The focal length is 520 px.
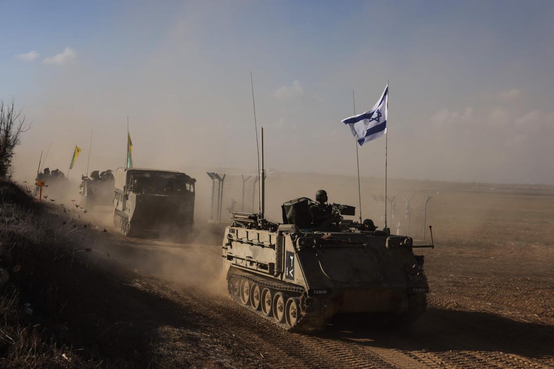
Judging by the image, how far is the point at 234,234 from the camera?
1284 cm

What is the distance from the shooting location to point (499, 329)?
32.9ft

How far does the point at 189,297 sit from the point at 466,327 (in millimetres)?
5904

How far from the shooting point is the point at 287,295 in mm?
9716

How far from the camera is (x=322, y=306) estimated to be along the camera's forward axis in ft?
29.2

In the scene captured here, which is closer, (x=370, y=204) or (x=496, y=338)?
(x=496, y=338)

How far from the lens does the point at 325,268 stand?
932 cm

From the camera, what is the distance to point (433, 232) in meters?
30.0

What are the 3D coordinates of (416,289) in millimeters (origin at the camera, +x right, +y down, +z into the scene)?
(2600, 1952, 9598)

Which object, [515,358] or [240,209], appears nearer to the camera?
[515,358]

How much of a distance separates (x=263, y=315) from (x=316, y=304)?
1.97 m

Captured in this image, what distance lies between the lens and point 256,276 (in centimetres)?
1137

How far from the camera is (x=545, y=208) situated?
179 ft

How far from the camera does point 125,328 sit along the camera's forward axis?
7.44 metres

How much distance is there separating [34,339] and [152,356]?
161 cm

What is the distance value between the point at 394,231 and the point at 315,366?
67.6ft

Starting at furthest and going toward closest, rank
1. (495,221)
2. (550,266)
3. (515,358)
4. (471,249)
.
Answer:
(495,221), (471,249), (550,266), (515,358)

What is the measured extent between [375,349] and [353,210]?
3436 millimetres

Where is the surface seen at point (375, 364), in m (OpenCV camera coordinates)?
(1.48, 2.71, 7.77)

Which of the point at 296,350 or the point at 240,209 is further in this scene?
the point at 240,209

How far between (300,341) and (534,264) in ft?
45.6

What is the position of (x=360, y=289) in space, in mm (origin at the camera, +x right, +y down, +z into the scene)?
(1492, 1869, 9195)

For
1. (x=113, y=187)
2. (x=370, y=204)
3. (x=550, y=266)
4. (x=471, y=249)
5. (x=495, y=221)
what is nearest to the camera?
(x=550, y=266)
